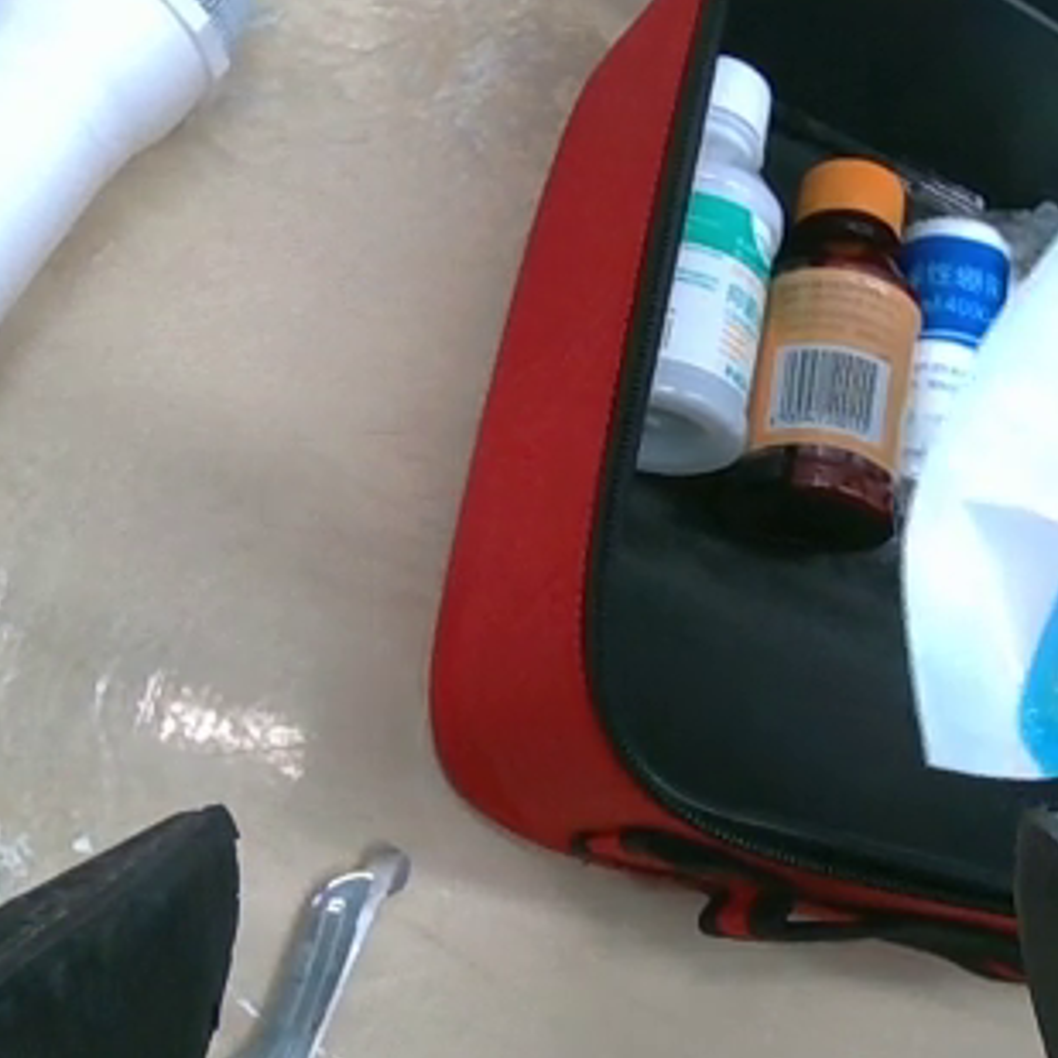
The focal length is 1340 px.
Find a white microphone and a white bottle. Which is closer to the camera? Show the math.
White microphone: at (107, 8), depth ≈ 25.5 cm
White bottle: at (731, 227), depth ≈ 30.9 cm
Compare the depths: 25.5 < 30.9
Closer: white microphone
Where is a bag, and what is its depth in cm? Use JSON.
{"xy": [669, 700], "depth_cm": 33.5}
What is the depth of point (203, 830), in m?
0.138
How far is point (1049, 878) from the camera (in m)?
0.136
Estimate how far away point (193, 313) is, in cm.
29.7
